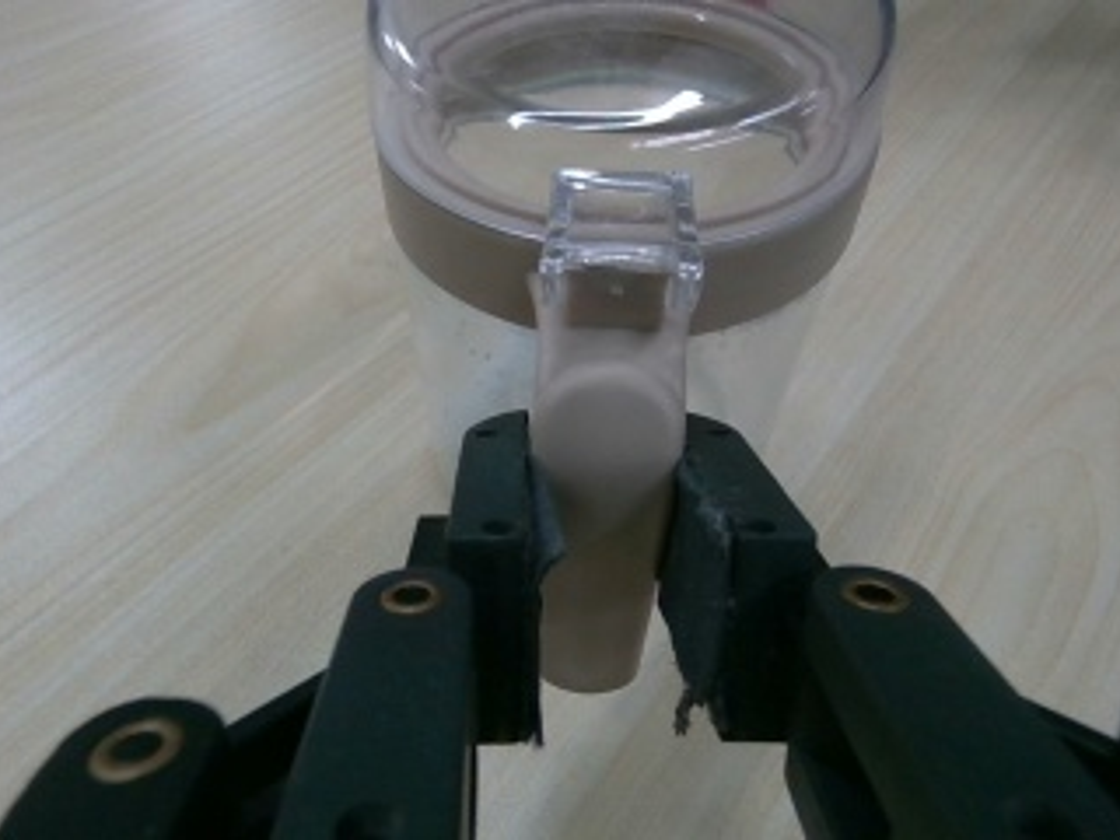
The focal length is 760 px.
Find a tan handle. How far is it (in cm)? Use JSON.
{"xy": [600, 509], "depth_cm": 8.7}
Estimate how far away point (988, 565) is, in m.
0.166
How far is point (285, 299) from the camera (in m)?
0.224
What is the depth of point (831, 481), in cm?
18.2
